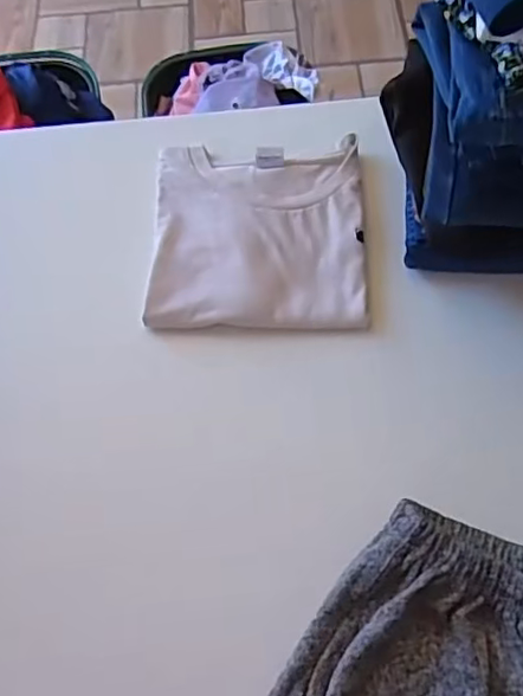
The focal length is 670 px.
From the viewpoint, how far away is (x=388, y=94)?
1.977 ft

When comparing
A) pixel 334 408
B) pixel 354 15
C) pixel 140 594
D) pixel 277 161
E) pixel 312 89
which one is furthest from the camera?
pixel 354 15

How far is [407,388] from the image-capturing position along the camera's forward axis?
0.816m

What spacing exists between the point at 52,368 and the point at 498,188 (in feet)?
1.637

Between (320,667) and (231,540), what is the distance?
0.342 m

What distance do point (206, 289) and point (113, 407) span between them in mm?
229

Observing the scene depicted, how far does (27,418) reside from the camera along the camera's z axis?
0.724m

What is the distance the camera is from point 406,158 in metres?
0.622

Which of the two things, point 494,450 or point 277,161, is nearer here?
point 277,161

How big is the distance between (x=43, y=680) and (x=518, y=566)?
0.471 m

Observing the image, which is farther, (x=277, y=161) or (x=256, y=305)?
(x=277, y=161)

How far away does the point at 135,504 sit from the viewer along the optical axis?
78.0cm

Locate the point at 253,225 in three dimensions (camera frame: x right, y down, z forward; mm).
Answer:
(-7, -119, 648)

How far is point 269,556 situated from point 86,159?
0.525 m

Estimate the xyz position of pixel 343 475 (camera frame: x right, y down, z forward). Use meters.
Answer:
(0.103, 0.158, 0.834)

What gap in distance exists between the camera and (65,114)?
1.130m

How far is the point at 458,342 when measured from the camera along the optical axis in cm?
78.6

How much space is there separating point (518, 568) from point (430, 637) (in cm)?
8.2

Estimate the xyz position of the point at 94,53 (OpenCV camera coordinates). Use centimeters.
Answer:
(-46.0, -81.0, 185.0)

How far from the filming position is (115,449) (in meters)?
0.775

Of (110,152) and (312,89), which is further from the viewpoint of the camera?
(312,89)

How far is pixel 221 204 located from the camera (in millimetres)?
664

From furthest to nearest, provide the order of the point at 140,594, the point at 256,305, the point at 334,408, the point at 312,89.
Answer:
1. the point at 312,89
2. the point at 334,408
3. the point at 140,594
4. the point at 256,305
